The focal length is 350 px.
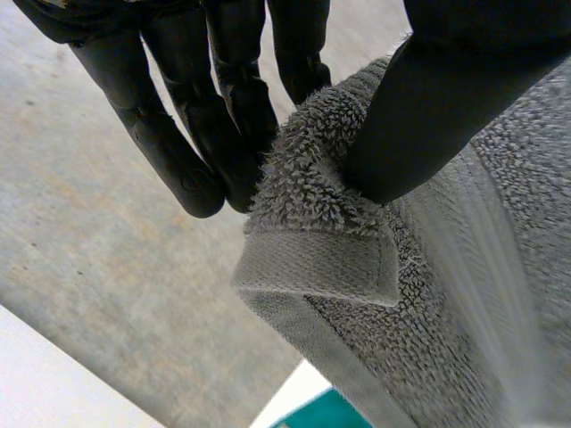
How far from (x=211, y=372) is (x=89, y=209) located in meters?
0.41

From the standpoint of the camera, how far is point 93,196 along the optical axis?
665 millimetres

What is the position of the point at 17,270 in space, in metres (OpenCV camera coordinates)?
(-0.488, 0.098, 0.630)

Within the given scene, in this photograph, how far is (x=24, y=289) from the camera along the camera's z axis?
2.076 feet

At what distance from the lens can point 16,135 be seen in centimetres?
63.1

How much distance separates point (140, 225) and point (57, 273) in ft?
0.56

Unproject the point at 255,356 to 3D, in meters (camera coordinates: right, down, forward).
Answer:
(-0.066, 0.299, 0.749)

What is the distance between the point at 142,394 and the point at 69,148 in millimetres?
497

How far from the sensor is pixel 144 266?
69.0 centimetres

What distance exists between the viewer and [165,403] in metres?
0.70

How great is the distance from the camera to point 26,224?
0.64m

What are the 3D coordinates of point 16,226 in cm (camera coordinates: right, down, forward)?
(-49.0, 1.8, 63.0)

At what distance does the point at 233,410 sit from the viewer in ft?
2.41

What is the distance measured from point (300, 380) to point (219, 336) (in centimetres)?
19.1

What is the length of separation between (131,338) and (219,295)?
0.19 m

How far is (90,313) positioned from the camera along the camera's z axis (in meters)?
0.66

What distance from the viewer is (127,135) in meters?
0.68

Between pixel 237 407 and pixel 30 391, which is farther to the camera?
pixel 237 407

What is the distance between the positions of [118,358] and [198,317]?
0.17 m
